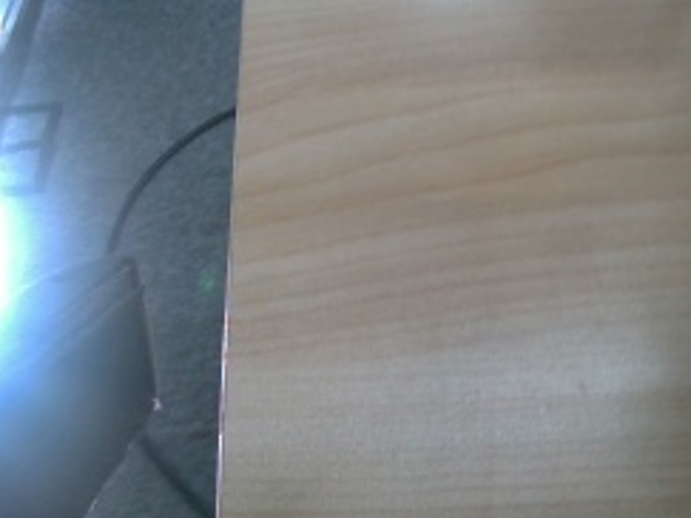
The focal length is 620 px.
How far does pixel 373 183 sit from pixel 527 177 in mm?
42

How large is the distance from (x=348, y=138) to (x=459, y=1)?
0.072 meters

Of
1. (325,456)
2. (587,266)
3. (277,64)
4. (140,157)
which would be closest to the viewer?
(325,456)

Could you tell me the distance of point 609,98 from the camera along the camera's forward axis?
18.1cm

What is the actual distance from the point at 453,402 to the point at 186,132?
1.037 m

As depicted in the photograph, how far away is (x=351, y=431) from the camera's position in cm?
13.1

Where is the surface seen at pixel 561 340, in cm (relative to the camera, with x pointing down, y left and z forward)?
(1.9, -5.0, 13.9)

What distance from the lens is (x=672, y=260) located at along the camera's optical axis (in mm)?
148

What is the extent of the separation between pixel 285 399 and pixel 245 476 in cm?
1.8

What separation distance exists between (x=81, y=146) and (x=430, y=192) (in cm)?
105.2

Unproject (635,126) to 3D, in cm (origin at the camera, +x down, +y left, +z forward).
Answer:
(-3.9, -8.5, 17.4)

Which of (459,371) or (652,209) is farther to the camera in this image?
(652,209)

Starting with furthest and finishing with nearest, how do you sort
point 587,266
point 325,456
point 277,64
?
point 277,64 → point 587,266 → point 325,456

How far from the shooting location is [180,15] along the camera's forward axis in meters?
1.268

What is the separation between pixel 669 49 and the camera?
19.1 cm

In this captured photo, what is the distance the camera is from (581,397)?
5.15 inches

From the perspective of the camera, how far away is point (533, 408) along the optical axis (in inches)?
5.13

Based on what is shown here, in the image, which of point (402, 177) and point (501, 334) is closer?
point (501, 334)

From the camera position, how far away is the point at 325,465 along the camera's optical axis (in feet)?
0.418

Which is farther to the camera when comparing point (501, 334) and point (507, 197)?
point (507, 197)

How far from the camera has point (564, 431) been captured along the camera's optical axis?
0.127m

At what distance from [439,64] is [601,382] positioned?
0.111 m

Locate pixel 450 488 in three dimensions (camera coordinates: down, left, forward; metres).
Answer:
(0.047, -0.022, 0.123)
